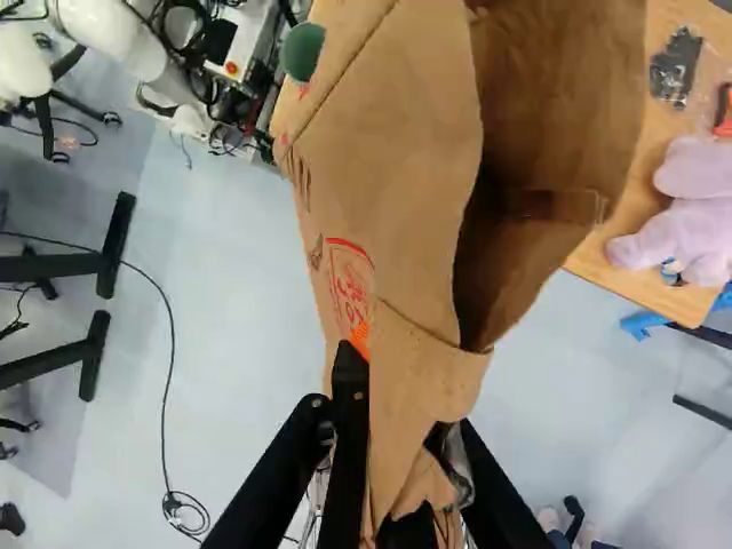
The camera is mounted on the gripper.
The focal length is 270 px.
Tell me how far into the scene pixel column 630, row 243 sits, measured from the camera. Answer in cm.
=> 53.3 cm.
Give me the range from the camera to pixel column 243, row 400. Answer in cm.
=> 148.9 cm.
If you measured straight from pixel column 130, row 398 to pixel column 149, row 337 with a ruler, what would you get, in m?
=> 0.412 m.
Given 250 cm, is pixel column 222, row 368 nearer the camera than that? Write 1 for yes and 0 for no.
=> 1
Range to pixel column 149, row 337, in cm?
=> 149.2 cm.
